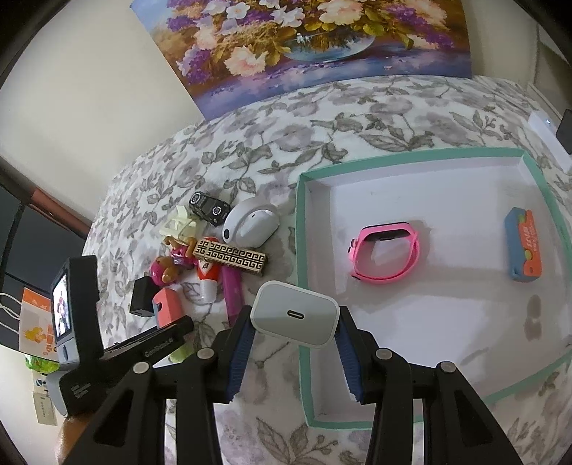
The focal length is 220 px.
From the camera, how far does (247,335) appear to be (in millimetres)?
95

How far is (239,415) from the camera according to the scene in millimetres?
164

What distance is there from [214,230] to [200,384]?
24.4cm

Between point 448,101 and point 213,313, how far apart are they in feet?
1.488

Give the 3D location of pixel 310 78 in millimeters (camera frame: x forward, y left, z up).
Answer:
(359, -44, 300)

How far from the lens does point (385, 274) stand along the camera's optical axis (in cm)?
17.8

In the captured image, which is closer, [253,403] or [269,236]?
[253,403]

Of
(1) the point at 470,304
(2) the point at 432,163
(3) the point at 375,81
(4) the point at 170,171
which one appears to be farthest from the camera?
(4) the point at 170,171

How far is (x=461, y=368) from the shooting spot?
0.376 ft

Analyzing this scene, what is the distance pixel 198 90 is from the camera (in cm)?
39.7

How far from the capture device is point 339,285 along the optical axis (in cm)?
19.0

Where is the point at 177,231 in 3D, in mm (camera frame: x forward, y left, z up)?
(270, 143, 3)

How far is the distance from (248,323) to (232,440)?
178 mm

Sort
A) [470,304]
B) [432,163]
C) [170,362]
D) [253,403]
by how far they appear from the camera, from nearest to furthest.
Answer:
[470,304] < [253,403] < [432,163] < [170,362]

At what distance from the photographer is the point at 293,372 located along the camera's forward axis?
0.559ft

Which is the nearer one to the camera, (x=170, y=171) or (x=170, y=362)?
(x=170, y=362)

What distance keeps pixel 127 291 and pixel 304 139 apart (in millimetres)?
380

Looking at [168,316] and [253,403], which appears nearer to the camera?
[253,403]

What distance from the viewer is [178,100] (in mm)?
443

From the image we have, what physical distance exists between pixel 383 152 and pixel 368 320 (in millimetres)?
189

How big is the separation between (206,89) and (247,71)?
101 mm

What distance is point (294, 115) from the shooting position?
33.5 centimetres

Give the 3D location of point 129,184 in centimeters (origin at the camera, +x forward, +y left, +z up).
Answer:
(51.5, 44.2, 14.6)
